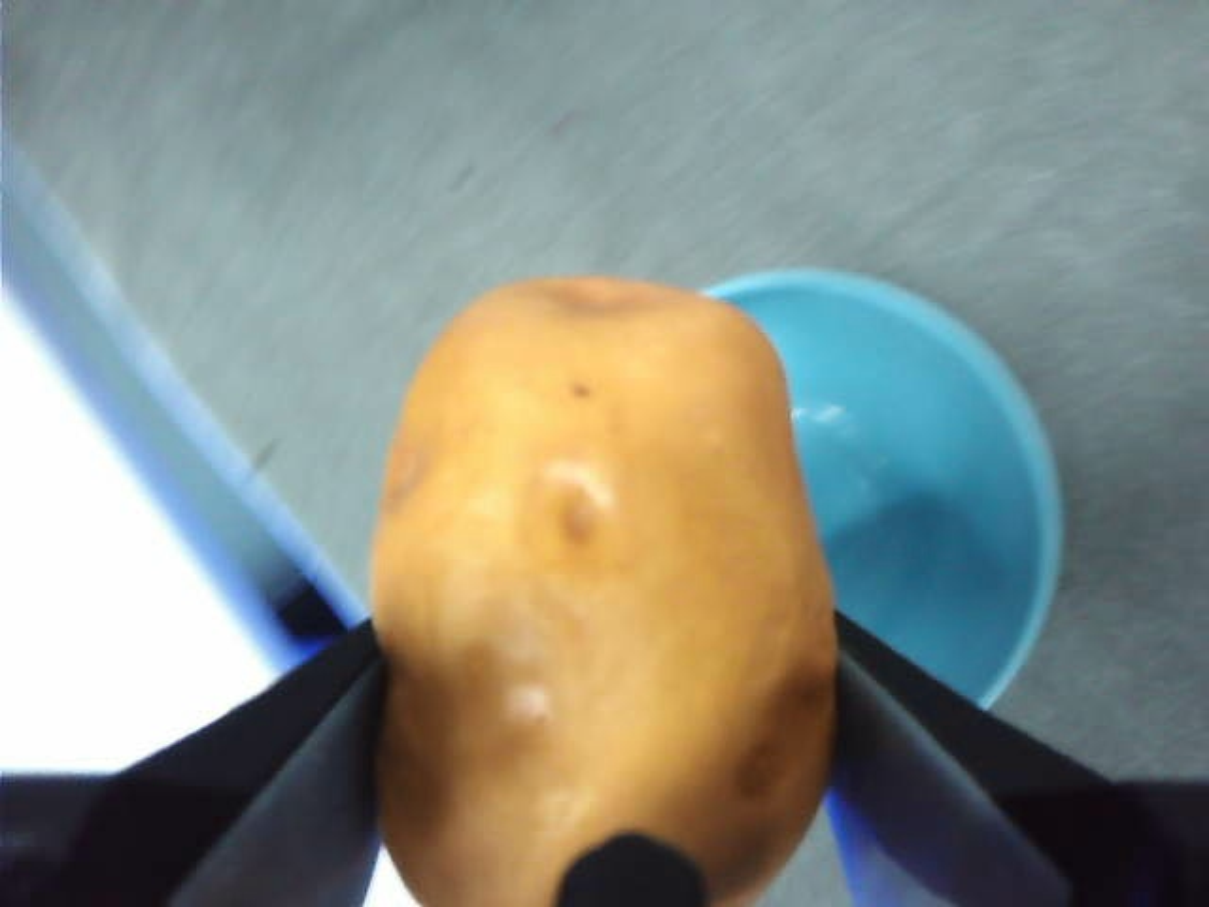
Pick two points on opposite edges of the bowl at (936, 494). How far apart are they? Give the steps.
Real size ≈ 10.7 cm
Edge pixels: (840, 272), (1009, 683)
Size in the image = √((1009 - 840)² + (683 - 272)²) = 444 px
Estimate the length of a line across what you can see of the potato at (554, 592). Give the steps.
Real size ≈ 5.5 cm
Edge pixels: (371, 592), (830, 592)
Size in the image = 830 - 371 = 459 px
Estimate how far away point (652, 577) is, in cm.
8.7
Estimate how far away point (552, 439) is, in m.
0.09
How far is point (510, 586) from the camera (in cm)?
8.7
